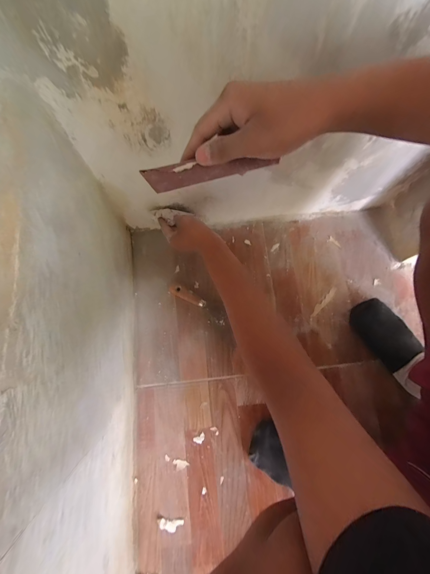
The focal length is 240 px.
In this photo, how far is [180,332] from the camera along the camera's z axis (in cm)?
53.5

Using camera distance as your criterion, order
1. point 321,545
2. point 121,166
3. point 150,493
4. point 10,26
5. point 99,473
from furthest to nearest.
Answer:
1. point 150,493
2. point 121,166
3. point 99,473
4. point 10,26
5. point 321,545

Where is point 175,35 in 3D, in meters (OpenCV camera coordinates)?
(-0.037, -0.237, 0.220)

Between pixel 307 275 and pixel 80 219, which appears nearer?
pixel 80 219

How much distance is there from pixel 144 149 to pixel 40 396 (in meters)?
0.34

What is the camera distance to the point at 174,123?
1.014 ft

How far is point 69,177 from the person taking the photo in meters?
0.31

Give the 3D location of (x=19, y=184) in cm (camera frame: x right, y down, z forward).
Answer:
(-18.9, -9.9, 22.7)

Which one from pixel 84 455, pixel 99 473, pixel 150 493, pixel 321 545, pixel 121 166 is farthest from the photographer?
pixel 150 493

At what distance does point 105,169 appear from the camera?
378mm

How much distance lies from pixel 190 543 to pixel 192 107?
2.351 ft

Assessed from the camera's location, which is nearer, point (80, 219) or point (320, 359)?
point (80, 219)

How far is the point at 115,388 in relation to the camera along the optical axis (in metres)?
0.41

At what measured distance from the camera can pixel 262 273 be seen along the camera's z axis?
1.841 ft

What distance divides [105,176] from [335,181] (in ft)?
1.42

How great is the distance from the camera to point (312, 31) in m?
0.23

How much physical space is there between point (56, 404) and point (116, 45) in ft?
1.19

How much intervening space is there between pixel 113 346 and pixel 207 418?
24.7cm

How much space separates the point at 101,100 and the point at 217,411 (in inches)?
21.53

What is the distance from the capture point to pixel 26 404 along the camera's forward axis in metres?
0.21

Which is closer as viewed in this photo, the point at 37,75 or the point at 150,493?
the point at 37,75

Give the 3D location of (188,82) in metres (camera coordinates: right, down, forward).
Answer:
(-0.029, -0.229, 0.262)

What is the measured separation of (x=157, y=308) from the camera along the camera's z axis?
1.778 ft
